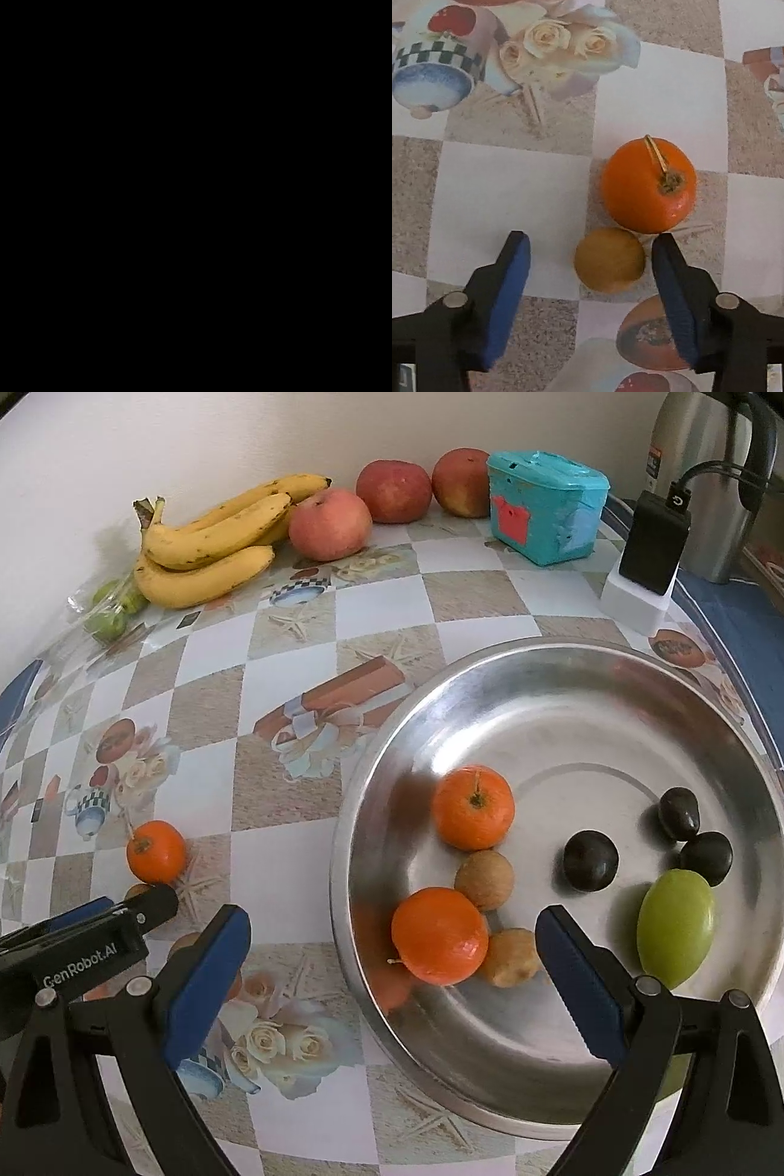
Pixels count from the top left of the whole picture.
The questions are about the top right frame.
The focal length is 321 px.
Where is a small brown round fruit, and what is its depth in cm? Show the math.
Location: (609, 260)
Edges: (574, 255), (645, 265)
Apparent span = sqrt((645 - 574)^2 + (265 - 255)^2) = 72 px
Physical span ≈ 2.6 cm
Depth = focal length * physical span / apparent span = 321 * 2.6 / 72 = 11.6 cm
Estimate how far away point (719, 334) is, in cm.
6.8
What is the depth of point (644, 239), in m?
0.132
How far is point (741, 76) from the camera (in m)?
0.153
